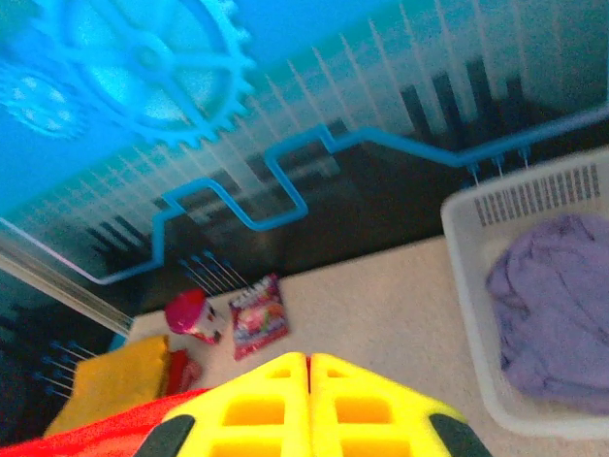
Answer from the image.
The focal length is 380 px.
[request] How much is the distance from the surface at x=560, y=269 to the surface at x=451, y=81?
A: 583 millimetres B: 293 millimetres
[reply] B: 293 millimetres
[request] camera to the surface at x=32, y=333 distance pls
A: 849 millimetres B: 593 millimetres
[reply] A: 849 millimetres
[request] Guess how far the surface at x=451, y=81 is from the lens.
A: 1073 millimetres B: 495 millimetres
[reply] B: 495 millimetres
